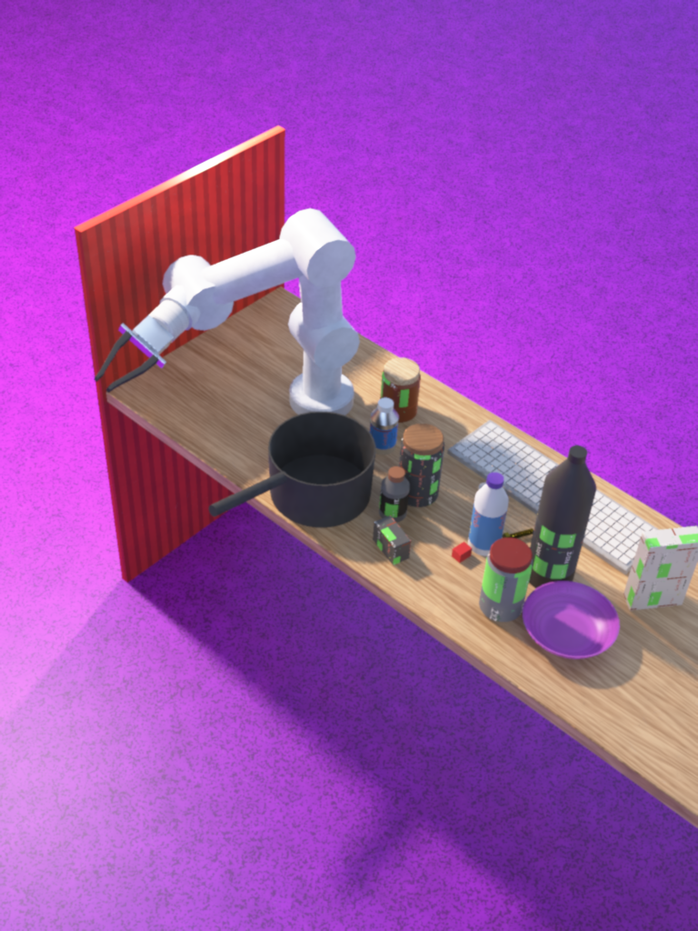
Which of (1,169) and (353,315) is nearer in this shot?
(353,315)

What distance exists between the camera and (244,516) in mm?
3142

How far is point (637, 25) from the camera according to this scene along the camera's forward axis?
526.2 cm

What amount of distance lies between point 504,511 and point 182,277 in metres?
0.757

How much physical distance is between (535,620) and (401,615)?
810 millimetres

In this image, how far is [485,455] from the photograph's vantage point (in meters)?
2.441

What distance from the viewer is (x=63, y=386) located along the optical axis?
3.467 meters

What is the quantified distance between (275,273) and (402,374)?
0.340m

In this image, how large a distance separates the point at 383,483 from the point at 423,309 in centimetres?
159.7

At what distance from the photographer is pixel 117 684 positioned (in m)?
2.764

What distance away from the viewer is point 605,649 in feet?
6.826

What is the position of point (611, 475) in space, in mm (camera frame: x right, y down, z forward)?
(701, 28, 3302)

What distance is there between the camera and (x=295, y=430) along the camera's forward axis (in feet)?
7.789

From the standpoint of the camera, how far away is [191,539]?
3080mm

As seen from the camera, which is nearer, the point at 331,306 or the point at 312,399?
the point at 331,306

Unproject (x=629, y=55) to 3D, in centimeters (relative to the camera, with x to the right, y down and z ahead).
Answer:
(114.7, -167.5, 505.4)

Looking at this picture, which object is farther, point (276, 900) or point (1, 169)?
point (1, 169)
